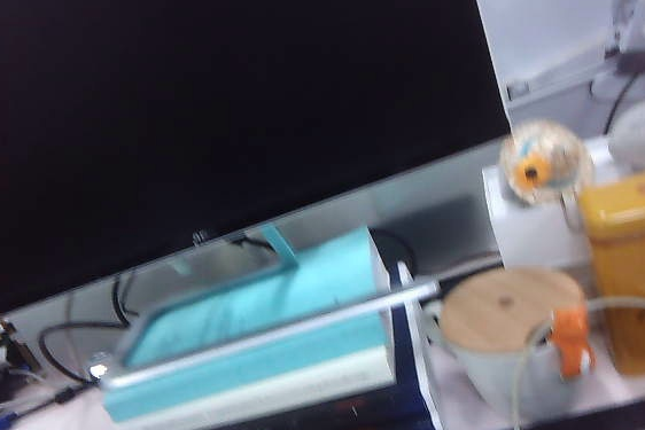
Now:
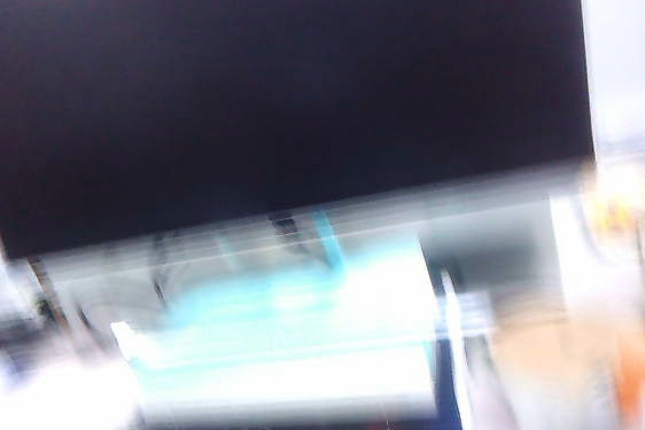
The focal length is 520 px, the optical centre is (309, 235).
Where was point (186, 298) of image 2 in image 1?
[145, 315]
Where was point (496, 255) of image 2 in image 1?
[440, 222]
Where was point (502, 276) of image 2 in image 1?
[449, 242]
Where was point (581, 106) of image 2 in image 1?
[486, 74]
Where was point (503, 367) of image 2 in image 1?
[449, 333]
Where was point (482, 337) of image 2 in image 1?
[430, 307]
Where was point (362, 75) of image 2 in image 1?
[275, 73]
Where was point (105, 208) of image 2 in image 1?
[44, 241]
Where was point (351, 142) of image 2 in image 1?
[277, 140]
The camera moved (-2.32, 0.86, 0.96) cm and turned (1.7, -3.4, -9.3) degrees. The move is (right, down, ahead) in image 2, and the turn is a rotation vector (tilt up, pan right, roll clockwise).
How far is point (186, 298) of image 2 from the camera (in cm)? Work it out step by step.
Same point in image 1: (145, 315)
Lens distortion: small
Corrected for the turn = (145, 315) rotated by (-1.7, 3.4, 9.3) degrees = (166, 304)
Parallax in x = 166 − 186 = -20 px
Pixels from centre = 166 − 309 = -143 px
Depth = (focal length × move right − pixels from centre × move ahead) / parallax = (520 × (-2.32) − (-143) × 0.96) / (-20) = (-1206.4 − (-137.28)) / (-20) = -1069.12 / (-20) = 53.5 cm
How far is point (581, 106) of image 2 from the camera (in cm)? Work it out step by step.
Same point in image 1: (486, 74)
Lens distortion: small
Corrected for the turn = (486, 74) rotated by (-1.7, 3.4, 9.3) degrees = (543, 121)
Parallax in x = 543 − 581 = -38 px
Pixels from centre = 543 − 309 = 234 px
Depth = (focal length × move right − pixels from centre × move ahead) / parallax = (520 × (-2.32) − 234 × 0.96) / (-38) = (-1206.4 − 224.64) / (-38) = -1431.04 / (-38) = 37.7 cm
